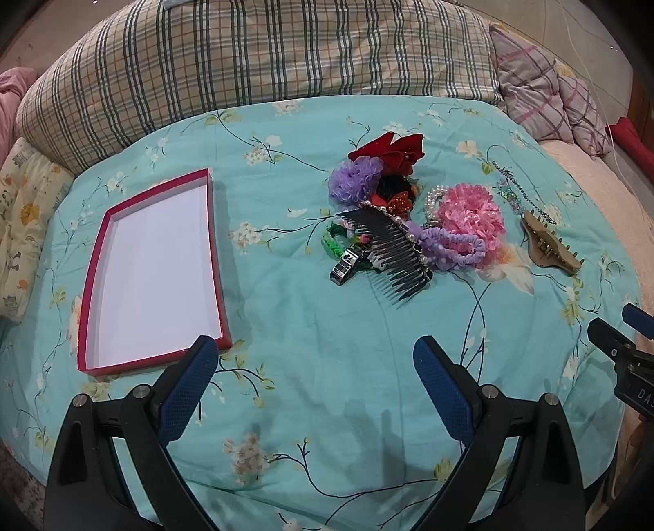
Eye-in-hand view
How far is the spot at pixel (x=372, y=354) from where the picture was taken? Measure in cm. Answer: I'd estimate 20.2 centimetres.
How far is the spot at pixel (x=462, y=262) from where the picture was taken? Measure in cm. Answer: I'd estimate 21.1 centimetres.
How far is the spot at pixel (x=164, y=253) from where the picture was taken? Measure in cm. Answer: I'd estimate 30.3 centimetres.
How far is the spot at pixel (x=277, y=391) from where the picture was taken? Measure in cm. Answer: I'd estimate 20.6 centimetres.
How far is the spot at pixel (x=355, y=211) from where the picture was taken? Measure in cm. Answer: I'd estimate 28.4 centimetres.
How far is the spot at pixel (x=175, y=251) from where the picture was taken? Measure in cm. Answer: I'd estimate 30.3 centimetres.
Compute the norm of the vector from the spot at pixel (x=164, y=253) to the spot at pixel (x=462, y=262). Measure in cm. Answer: Approximately 35.9 centimetres.
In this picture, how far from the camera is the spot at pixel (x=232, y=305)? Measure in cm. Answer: About 26.2 centimetres from the camera.
